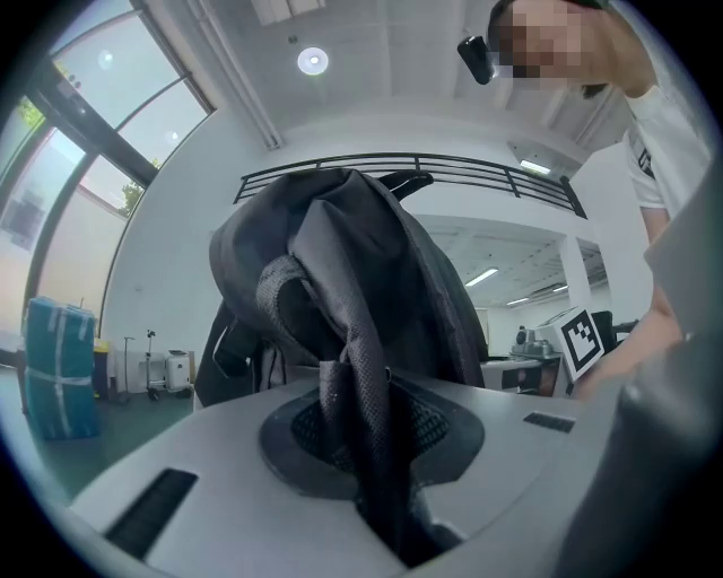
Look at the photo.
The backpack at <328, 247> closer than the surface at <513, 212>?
Yes
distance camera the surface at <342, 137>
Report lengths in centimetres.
252.3 centimetres or so.
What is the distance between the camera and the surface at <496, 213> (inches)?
The depth is 63.1 inches.
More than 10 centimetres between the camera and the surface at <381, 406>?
No
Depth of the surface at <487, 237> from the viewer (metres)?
It's roughly 2.263 metres from the lens.
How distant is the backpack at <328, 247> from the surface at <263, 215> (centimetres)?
Roughly 6.2 centimetres in a straight line.
